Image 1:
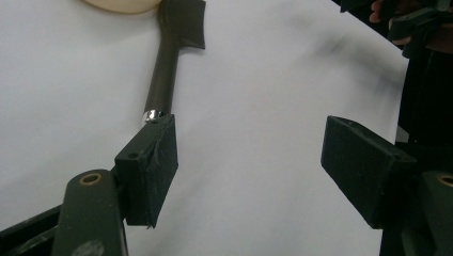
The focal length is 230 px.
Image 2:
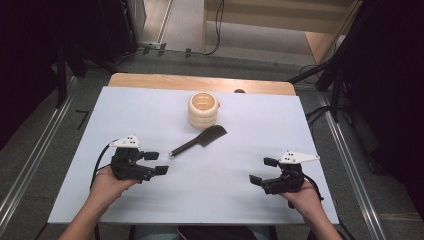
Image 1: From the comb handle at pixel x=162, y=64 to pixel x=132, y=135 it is 0.067 m.
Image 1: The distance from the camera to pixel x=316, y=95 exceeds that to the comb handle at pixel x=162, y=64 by 0.089 m.
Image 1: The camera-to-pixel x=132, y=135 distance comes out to 0.168 m.
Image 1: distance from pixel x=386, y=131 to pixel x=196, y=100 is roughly 0.250 m
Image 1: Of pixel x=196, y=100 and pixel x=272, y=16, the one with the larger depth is pixel x=272, y=16.
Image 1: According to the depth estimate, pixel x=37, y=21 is 0.192 m from the camera.
